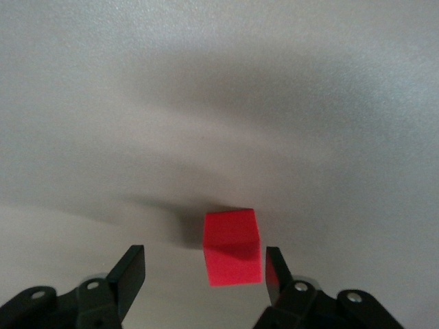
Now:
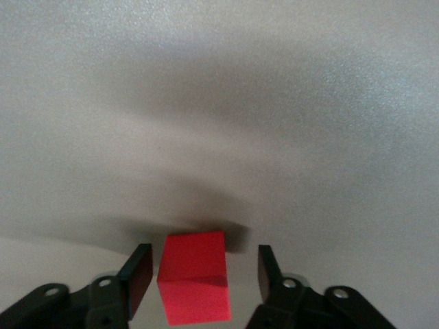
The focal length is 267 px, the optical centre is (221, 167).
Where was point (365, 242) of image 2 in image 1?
[378, 221]
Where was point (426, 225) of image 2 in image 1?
[433, 205]
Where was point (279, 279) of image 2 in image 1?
on the gripper
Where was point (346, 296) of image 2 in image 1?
on the gripper
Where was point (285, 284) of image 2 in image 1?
on the gripper
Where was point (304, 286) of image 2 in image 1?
on the gripper
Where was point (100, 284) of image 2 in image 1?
on the gripper
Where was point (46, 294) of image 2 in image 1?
on the gripper
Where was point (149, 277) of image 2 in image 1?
on the gripper
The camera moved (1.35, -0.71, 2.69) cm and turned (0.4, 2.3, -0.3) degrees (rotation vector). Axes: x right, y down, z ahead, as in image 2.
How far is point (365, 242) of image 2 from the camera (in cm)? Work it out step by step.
In image 1: (378, 221)
Lens distortion: small
Without the rotation = (378, 221) rotated by (-0.4, -2.3, 0.3) degrees = (364, 222)
Disparity in y = 222 - 242 = -20 px
Pixels from centre = 222 - 167 = 55 px
Depth = (focal length · move down - pixels from centre · move ahead) / disparity = (267 · (-0.71) - 55 · 2.69) / (-20) = (-189.57 - 147.95) / (-20) = -337.52 / (-20) = 16.9 cm
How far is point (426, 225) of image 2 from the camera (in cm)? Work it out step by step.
In image 1: (433, 205)
Lens distortion: small
Without the rotation = (433, 205) rotated by (-0.4, -2.3, 0.3) degrees = (416, 207)
Disparity in y = 207 - 225 = -18 px
Pixels from centre = 207 - 167 = 40 px
Depth = (focal length · move down - pixels from centre · move ahead) / disparity = (267 · (-0.71) - 40 · 2.69) / (-18) = (-189.57 - 107.6) / (-18) = -297.17 / (-18) = 16.5 cm
